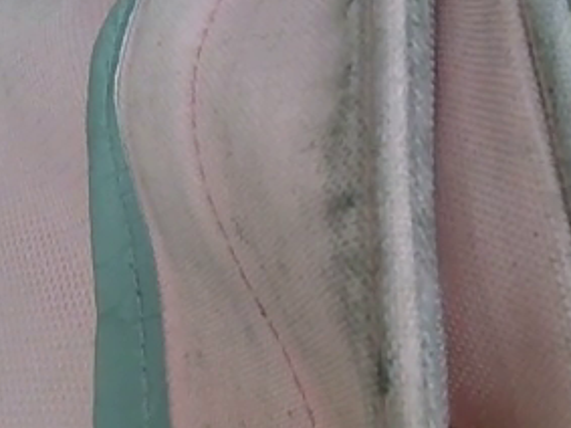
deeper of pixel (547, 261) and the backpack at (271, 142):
the backpack at (271, 142)
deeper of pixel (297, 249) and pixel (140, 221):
pixel (140, 221)
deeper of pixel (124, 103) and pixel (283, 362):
pixel (124, 103)
